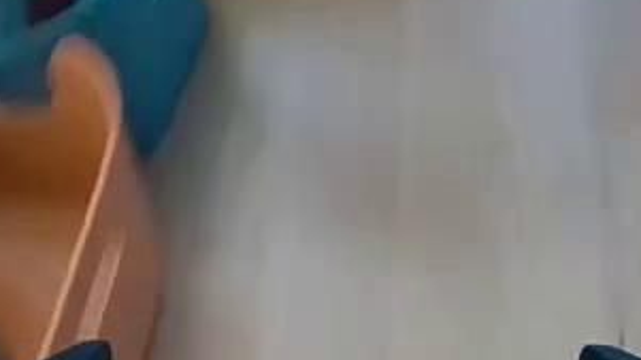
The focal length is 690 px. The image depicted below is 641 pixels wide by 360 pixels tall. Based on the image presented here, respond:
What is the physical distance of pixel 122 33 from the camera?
0.30m

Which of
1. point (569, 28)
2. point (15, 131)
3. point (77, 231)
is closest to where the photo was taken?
point (15, 131)

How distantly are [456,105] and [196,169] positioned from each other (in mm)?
140

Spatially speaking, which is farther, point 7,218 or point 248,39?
point 248,39

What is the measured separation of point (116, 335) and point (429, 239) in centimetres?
15.5

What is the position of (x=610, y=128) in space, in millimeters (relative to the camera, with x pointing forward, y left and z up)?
(358, -142, 24)

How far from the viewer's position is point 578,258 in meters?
0.32

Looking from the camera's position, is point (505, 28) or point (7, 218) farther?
point (505, 28)

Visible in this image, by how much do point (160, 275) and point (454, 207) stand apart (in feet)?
0.48

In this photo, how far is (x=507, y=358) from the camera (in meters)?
0.30

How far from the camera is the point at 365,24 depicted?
407mm

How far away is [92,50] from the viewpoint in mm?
288

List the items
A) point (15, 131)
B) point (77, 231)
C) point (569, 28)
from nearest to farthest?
point (15, 131), point (77, 231), point (569, 28)

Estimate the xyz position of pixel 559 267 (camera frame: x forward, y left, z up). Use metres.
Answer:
(0.322, -0.108, -0.041)

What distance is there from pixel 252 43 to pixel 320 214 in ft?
0.40

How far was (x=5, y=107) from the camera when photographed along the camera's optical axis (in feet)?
0.98

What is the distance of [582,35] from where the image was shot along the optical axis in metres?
0.39

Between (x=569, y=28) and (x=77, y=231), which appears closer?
(x=77, y=231)

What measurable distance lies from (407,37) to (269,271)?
0.16 m

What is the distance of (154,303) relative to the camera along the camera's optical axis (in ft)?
1.02

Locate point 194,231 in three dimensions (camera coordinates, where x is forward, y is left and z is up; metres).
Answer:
(0.347, 0.064, -0.026)

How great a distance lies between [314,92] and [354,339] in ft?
0.47

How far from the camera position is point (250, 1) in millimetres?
426
